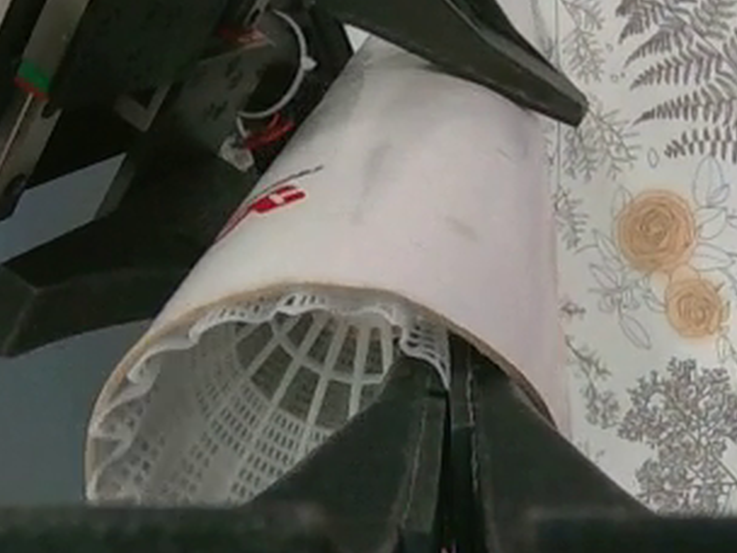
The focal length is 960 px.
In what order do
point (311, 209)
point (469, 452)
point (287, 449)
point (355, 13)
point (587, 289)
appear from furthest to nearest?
point (587, 289), point (355, 13), point (287, 449), point (311, 209), point (469, 452)

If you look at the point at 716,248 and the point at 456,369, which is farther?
the point at 716,248

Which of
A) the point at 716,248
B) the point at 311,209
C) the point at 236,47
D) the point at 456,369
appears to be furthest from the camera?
the point at 716,248

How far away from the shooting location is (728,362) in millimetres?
419

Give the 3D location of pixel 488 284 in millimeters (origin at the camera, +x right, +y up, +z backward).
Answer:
(17, -1, -137)

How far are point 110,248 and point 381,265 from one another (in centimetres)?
10.7

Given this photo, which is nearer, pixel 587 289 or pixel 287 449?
pixel 287 449

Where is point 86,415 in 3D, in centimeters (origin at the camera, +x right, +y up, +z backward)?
(-18.2, -9.0, -64.5)

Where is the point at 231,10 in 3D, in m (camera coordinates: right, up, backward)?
(-0.033, 0.065, -0.232)

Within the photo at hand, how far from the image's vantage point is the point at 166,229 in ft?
0.770

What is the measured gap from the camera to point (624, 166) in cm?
45.5

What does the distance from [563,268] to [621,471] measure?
0.101 meters

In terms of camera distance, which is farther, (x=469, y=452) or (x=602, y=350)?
(x=602, y=350)

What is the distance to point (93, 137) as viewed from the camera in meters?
0.230

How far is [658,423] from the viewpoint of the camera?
43.4 centimetres

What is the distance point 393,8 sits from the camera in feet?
0.653

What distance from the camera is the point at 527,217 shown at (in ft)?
0.562

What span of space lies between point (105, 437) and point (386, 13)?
0.106 meters

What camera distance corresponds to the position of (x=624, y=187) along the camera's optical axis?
1.491 feet

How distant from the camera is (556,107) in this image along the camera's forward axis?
231 millimetres

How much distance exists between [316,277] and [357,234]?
0.014m

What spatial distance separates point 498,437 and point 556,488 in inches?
0.56

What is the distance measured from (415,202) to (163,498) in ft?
0.197
